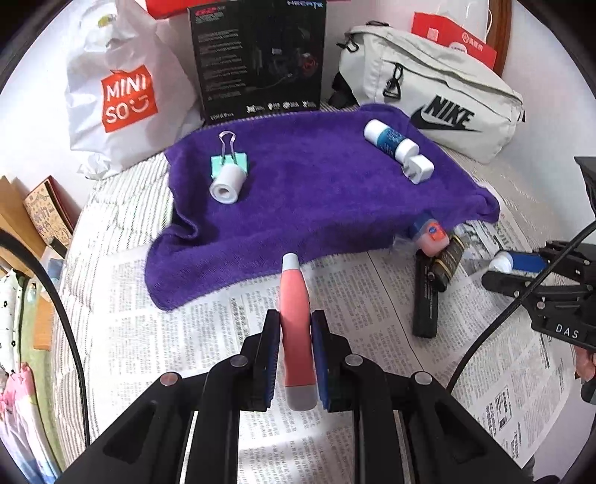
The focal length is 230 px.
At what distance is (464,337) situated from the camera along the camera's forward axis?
0.147m

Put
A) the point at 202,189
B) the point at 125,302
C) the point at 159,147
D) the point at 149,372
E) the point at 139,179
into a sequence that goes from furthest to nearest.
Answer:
the point at 159,147
the point at 139,179
the point at 202,189
the point at 125,302
the point at 149,372

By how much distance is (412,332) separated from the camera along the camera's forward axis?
15.3 cm

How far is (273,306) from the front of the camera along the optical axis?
17.0cm

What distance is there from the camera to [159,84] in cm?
19.4

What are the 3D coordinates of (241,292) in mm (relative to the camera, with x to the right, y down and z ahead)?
(-42, 27, 176)

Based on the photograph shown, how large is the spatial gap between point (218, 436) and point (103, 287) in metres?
0.217

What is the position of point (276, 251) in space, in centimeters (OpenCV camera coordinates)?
(-1.3, -0.5, 16.6)

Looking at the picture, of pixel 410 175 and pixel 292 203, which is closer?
pixel 292 203

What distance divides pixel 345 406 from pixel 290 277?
0.077m

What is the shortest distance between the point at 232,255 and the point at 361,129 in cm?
27.7

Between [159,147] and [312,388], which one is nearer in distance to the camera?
[312,388]

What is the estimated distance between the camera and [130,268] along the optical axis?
182 mm

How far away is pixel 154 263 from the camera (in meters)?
0.151

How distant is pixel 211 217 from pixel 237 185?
41 millimetres

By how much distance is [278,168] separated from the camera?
25.1cm

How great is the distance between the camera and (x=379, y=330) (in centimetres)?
15.9

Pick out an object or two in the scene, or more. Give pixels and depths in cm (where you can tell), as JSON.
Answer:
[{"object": "green binder clip", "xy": [231, 161]}, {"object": "blue-white tube", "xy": [389, 139], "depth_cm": 25.1}, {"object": "white charger plug", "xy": [421, 168], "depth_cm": 22.4}, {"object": "pink pen-shaped tube", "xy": [295, 319], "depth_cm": 11.3}, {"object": "Miniso bag", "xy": [123, 93]}, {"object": "grey Nike bag", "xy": [440, 100], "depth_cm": 24.9}]
